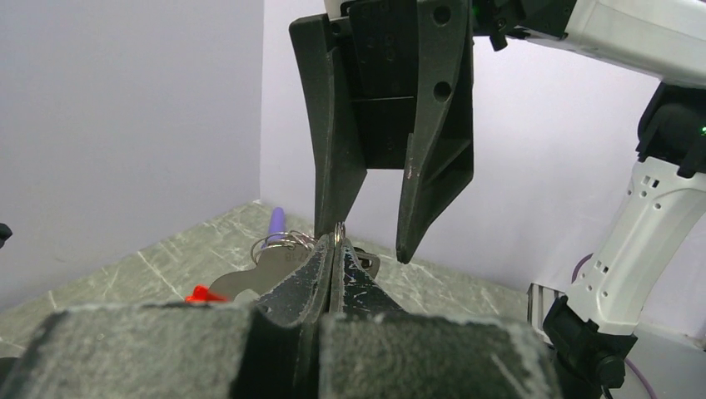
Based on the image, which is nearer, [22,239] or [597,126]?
[22,239]

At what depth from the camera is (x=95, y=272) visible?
0.624 meters

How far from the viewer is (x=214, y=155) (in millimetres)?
810

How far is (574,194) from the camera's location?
0.661 meters

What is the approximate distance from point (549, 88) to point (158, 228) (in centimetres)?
78.9

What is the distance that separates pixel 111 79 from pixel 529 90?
27.87 inches

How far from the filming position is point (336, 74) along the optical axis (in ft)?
0.620

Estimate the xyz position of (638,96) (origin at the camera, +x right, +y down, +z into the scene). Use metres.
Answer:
(0.465, -0.171, 0.576)

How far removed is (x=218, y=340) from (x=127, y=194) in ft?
2.402

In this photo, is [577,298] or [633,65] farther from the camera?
[577,298]

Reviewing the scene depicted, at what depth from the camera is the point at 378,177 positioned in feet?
2.694

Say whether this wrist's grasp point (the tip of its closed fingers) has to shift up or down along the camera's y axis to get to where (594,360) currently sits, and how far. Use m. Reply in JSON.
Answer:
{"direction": "down", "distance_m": 0.166}

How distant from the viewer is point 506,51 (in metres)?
0.637

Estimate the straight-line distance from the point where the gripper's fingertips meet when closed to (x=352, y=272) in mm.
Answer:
47

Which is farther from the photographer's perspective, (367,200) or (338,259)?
(367,200)

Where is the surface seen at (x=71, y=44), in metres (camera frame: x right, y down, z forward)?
(-0.403, -0.226, 0.510)

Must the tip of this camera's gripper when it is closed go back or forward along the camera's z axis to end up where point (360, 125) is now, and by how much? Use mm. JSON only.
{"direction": "forward", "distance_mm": 71}

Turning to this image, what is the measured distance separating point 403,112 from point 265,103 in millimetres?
757

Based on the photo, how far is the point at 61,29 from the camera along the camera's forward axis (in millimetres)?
495

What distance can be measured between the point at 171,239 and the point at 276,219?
0.225 m

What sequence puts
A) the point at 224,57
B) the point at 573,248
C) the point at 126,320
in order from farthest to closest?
the point at 224,57 → the point at 573,248 → the point at 126,320

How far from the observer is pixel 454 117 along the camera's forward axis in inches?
7.41

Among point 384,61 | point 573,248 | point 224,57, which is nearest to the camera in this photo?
point 384,61

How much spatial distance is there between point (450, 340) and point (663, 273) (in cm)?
82.0

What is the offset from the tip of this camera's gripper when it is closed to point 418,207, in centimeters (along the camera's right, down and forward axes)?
(3.7, -1.5, 1.6)

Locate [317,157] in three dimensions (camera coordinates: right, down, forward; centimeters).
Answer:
(-1.8, -2.3, 18.8)

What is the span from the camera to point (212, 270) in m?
0.668
